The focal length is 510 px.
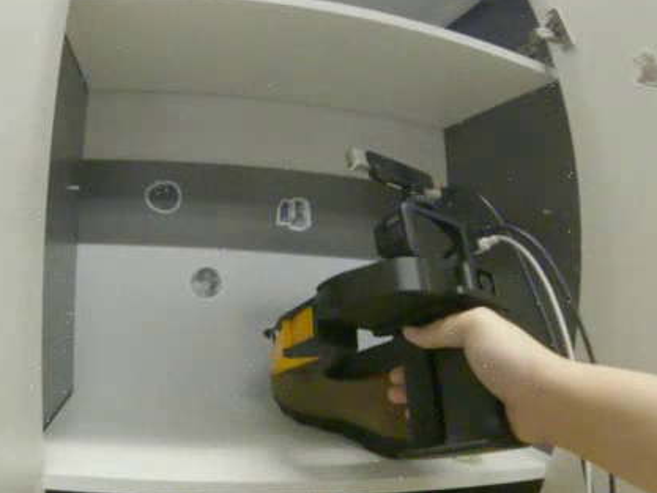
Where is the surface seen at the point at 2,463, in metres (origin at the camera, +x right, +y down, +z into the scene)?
(-0.175, 0.135, 0.209)

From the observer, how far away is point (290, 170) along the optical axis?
0.61 meters

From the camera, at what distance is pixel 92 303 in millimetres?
502

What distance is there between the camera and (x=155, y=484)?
302mm

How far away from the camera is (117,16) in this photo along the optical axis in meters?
0.39

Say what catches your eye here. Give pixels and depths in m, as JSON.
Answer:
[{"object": "shelf", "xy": [174, 460], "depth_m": 0.350}]

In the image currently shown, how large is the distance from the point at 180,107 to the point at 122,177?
0.12 metres

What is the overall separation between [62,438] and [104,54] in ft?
1.44

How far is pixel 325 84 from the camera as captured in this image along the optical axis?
574mm

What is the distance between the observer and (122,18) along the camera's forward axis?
1.298 ft

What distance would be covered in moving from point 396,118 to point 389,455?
0.48 m

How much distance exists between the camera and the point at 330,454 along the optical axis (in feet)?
1.36

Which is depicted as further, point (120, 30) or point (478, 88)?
point (478, 88)

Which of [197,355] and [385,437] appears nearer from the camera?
[385,437]

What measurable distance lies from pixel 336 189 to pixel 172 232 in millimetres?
213

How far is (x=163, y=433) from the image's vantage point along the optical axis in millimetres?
416

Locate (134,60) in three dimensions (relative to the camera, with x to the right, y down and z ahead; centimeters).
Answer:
(-18.3, -23.5, 48.2)
